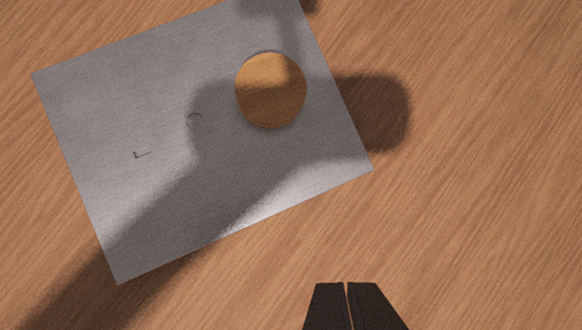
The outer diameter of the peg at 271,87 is 5.0 centimetres.
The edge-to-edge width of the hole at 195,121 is 1.3 centimetres.
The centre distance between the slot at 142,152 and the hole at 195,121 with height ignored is 4.3 centimetres.
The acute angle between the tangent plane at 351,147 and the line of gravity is 90°.
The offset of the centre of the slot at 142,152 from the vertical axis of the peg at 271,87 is 10.1 centimetres.
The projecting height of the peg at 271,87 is 1.8 centimetres.
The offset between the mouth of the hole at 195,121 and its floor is 0.3 centimetres.
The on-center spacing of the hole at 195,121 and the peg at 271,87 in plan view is 5.8 centimetres.
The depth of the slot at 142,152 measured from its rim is 0.4 centimetres.
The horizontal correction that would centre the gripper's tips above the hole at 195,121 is 10.8 centimetres.
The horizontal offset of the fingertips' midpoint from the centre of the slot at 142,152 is 12.2 centimetres.
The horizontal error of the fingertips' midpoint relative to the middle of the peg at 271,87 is 10.5 centimetres.
